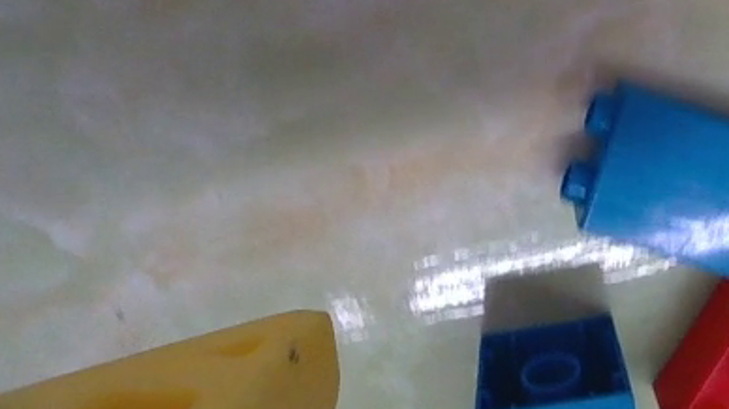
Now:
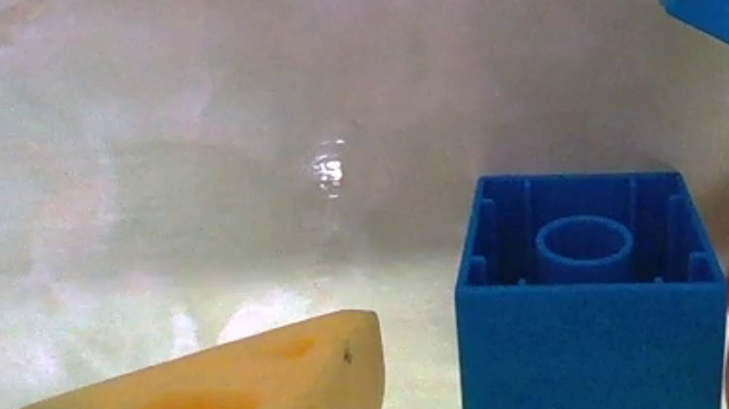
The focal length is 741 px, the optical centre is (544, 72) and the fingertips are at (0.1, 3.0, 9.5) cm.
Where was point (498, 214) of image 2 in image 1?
[496, 360]
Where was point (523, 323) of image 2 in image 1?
out of view
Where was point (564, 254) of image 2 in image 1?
[538, 384]
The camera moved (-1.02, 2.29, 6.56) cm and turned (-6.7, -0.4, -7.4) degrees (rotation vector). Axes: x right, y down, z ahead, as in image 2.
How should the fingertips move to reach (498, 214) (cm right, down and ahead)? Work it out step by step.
In image 1: (496, 360)
Lens distortion: small
Without the rotation = (496, 360) rotated by (6.7, 0.4, 7.4) degrees = (473, 256)
Shift in y = 256 - 214 = 42 px
Pixels from centre = 256 - 72 = 184 px
Depth = (focal length * move down - pixels from centre * move ahead) / shift = (741 * 2.29 - 184 * 6.56) / 42 = (1696.89 - 1207.04) / 42 = 489.85 / 42 = 11.7 cm
Right of the camera = (x - centre x) * depth / focal length = (498 - 544) * 11.7 / 741 = -0.7 cm
Down from the camera = (y - centre y) * depth / focal length = (214 - 72) * 11.7 / 741 = 2.2 cm
Offset = (right, down, depth) - fingertips = (-0.7, 2.2, 11.7) - (0.1, 3.0, 9.5) = (-0.8, -0.8, 2.2) cm
Between the fingers? no
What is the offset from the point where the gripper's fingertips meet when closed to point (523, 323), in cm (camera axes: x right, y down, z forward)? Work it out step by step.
In image 1: out of view, so can't triangulate
Depth by eye ~ 8.4 cm
Right of the camera = (x - centre x) * depth / focal length = (523 - 544) * 8.4 / 741 = -0.2 cm
Down from the camera = (y - centre y) * depth / focal length = (323 - 72) * 8.4 / 741 = 2.8 cm
Offset = (right, down, depth) - fingertips = (-0.2, 2.8, 8.4) - (0.1, 3.0, 9.5) = (-0.3, -0.2, -1.1) cm
Between the fingers? yes
